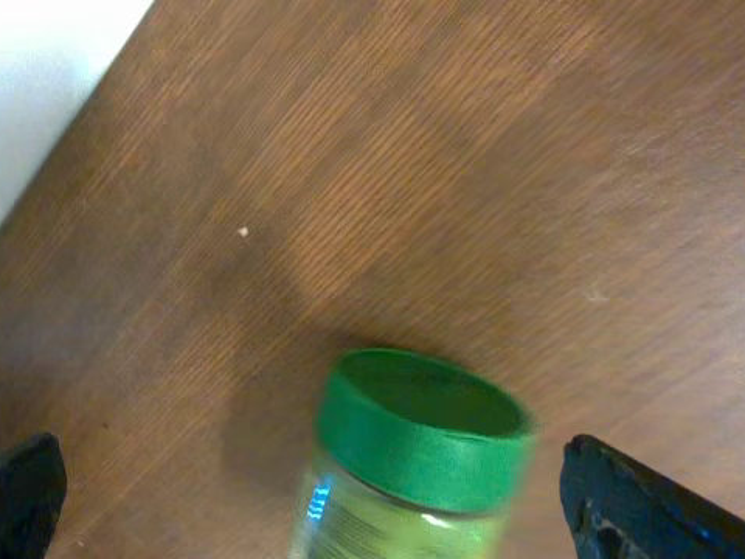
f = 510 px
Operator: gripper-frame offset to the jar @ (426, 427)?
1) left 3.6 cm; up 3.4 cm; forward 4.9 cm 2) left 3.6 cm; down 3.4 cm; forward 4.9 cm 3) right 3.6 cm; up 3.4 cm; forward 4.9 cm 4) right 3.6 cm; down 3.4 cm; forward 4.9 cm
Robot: 4
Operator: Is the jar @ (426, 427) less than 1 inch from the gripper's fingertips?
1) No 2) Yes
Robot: 1
